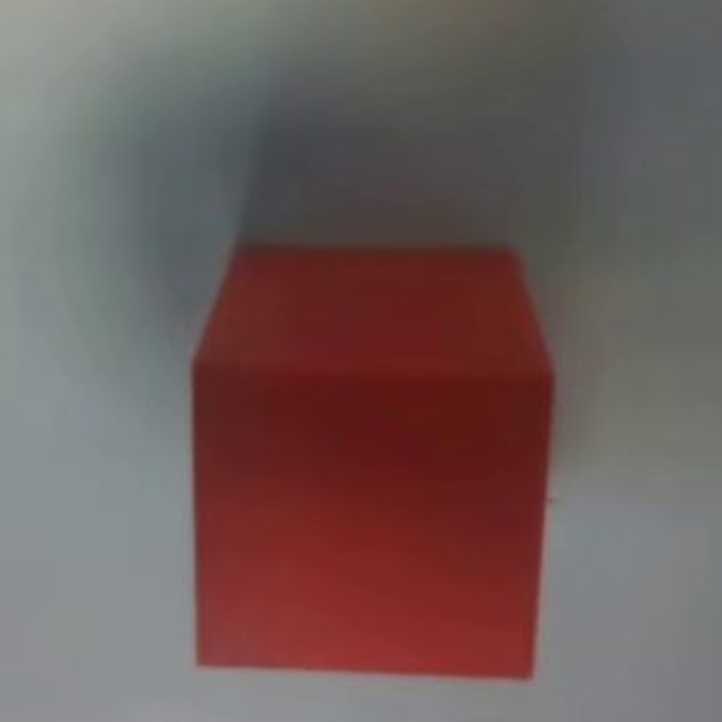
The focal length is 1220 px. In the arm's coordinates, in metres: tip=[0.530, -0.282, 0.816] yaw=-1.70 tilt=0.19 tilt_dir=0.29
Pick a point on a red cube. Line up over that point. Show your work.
Red cube: pixel (376, 384)
Where the gripper would land: (342, 508)
Error right in the picture ≈ 0.003 m
Error up in the picture ≈ 0.014 m
Picture right, in the arm's axes = (cos(yaw), sin(yaw)) = (cos(-1.70), sin(-1.70)) = (-0.129, -0.992)
Picture up, in the arm's axes = (-sin(yaw), cos(yaw)) = (0.992, -0.129)
Move = error right * picture right + error up * picture up = 0.003 * (-0.129, -0.992) + 0.014 * (0.992, -0.129) = (0.014, -0.005) m
Goal = tip + move = (0.530, -0.282) + (0.014, -0.005) = (0.544, -0.287) m
Distance to move = sqrt(0.014^2 + (-0.005)^2) = 0.015 m
Lined up to begin with (within 0.02 m)? 0.015 < 0.02, so yes
